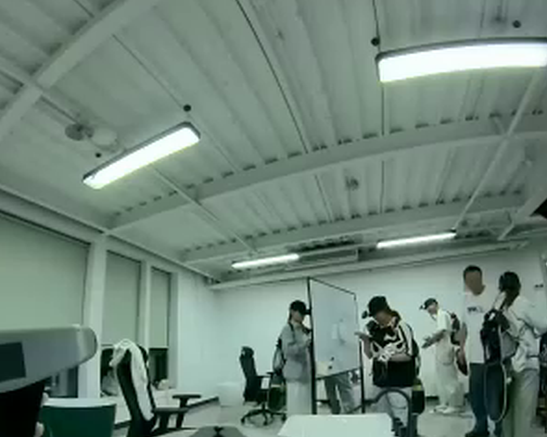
what depth is point <156, 313> at
In metres, please. Answer: Estimated at 4.24 meters.
Tell me if point <45, 278> is nearer to the camera than 4 meters. Answer: yes
Give me the range from the camera to point <143, 191>. In metres, please. Answer: 3.01 meters or so.
How far into the scene is point <101, 289>, counting from the camera? In metres, please. Answer: The depth is 3.12 meters.
Is it more than 3.7 meters from the camera to point <238, 54>? Answer: no
From this vantage point, how far off is point <301, 117>? In metres, please. Answer: Its depth is about 2.37 meters.
